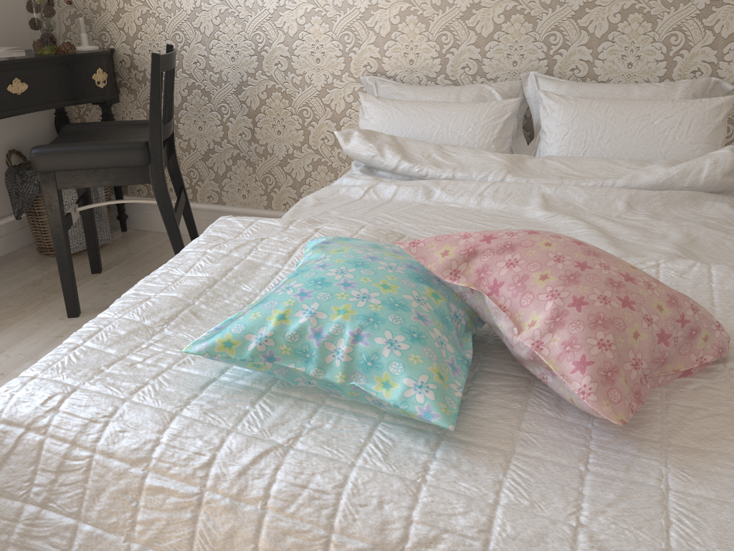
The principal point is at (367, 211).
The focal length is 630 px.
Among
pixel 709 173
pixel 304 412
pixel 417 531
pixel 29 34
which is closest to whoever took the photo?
pixel 417 531

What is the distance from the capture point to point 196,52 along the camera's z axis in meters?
2.59

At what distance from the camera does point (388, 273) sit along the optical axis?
888mm

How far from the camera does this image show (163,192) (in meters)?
2.06

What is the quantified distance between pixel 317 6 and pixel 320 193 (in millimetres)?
936

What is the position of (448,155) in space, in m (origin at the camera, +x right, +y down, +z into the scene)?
(0.24, -0.17, 1.88)

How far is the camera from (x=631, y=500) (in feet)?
2.14

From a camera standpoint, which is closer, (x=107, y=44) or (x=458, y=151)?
(x=458, y=151)

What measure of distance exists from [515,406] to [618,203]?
3.06ft

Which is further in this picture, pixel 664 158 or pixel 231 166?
pixel 231 166

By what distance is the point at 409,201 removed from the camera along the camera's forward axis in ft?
5.59

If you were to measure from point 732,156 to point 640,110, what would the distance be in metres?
0.32

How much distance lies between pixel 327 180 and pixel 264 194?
0.99ft

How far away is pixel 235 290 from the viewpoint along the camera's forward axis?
112cm

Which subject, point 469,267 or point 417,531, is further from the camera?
point 469,267

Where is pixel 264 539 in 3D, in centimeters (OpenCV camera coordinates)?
(-11, 36, 69)

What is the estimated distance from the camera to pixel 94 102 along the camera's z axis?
8.98ft

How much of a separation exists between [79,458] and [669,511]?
2.24 ft

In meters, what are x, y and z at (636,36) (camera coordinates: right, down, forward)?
(0.87, -0.57, 2.05)

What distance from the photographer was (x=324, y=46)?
240 centimetres

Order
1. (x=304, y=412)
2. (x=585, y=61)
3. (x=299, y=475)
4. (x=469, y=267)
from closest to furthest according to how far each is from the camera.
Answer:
1. (x=299, y=475)
2. (x=304, y=412)
3. (x=469, y=267)
4. (x=585, y=61)

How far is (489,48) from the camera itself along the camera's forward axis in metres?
2.21

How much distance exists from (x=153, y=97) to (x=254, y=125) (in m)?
0.69
